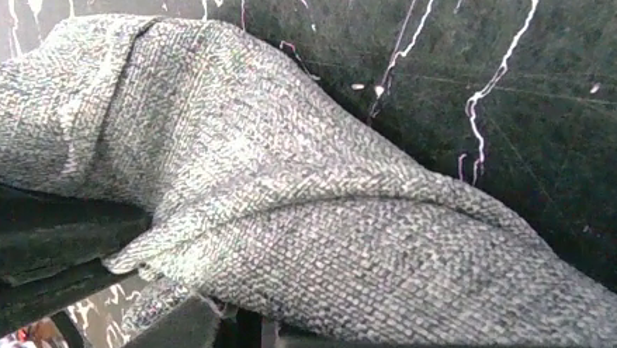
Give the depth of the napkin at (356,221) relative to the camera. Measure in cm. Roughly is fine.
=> 10 cm, roughly.
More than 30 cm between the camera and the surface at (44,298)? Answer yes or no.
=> no
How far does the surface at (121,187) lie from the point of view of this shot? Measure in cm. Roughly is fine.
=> Roughly 13 cm.
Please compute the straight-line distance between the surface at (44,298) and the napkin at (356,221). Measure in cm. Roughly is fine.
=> I get 6 cm.
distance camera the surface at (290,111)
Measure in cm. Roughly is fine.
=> Roughly 11 cm.
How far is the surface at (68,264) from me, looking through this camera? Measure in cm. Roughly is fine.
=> Maybe 12 cm.
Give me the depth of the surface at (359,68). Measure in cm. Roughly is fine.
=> Around 12 cm.
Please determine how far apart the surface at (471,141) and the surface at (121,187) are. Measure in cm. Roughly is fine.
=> approx 7 cm
